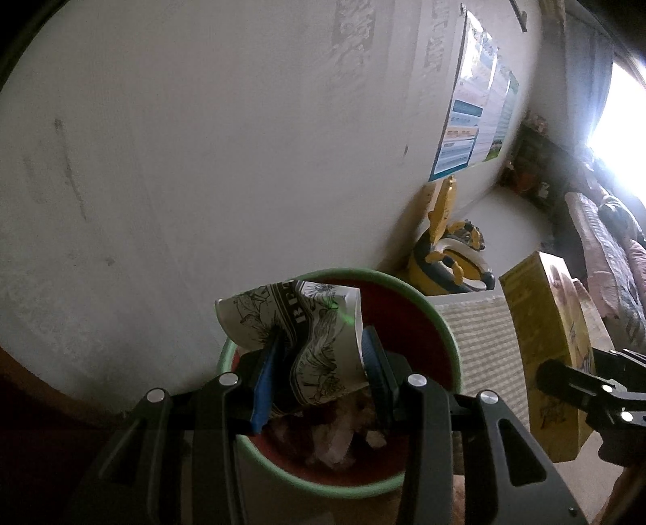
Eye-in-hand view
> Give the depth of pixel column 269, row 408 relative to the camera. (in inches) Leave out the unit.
3.1
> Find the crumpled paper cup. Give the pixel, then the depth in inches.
column 298, row 327, 4.3 inches
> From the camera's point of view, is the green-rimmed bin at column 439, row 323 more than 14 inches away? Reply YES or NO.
NO
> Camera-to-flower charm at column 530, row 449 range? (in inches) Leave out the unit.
flower charm not visible
